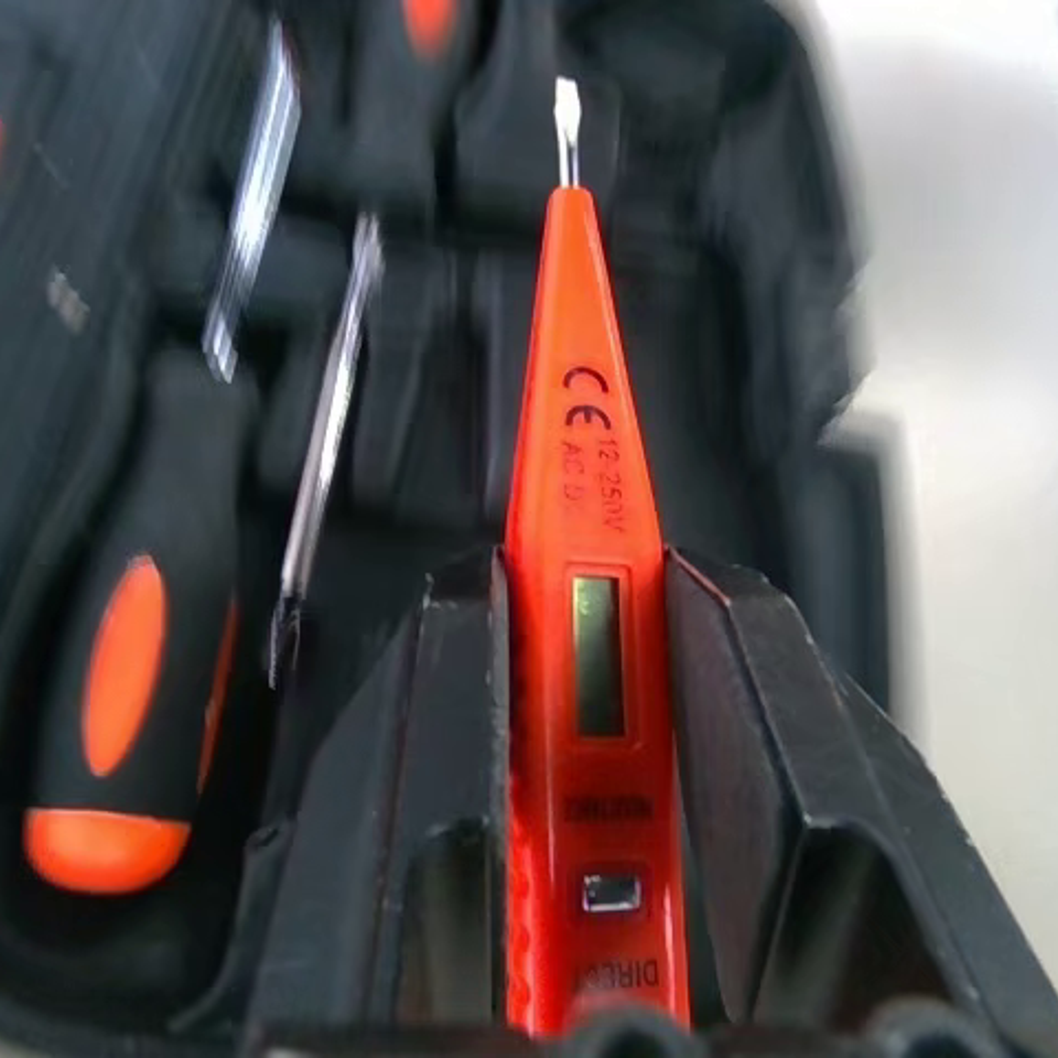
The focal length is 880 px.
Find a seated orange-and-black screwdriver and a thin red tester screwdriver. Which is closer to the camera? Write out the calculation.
Seated orange-and-black screwdriver: at (117, 704), depth ≈ 11.5 cm
Thin red tester screwdriver: at (585, 618), depth ≈ 9.1 cm
Comparison: 9.1 < 11.5
Closer: thin red tester screwdriver
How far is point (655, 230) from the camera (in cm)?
17.7
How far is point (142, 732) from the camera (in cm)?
11.5
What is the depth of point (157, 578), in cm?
12.1
